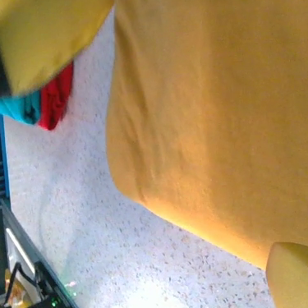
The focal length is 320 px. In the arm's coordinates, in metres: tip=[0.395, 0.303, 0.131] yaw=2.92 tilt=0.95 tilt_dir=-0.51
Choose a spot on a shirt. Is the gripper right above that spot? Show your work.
Shirt: pixel (246, 79)
Where the gripper would land: (303, 181)
Error right in the picture ~ -0.033 m
Error up in the picture ~ 0.047 m
Picture right, in the arm's axes = (cos(yaw), sin(yaw)) = (cos(2.92), sin(2.92)) = (-0.976, 0.220)
Picture up, in the arm's axes = (-sin(yaw), cos(yaw)) = (-0.220, -0.976)
Move = error right * picture right + error up * picture up = -0.033 * (-0.976, 0.220) + 0.047 * (-0.220, -0.976) = (0.022, -0.053) m
Target = tip + move = (0.395, 0.303) + (0.022, -0.053) = (0.417, 0.250) m
Length of the move = sqrt(0.022**2 + (-0.053)**2) = 0.057 m
Lined up (within 0.02 m)? 0.057 >= 0.02, so no
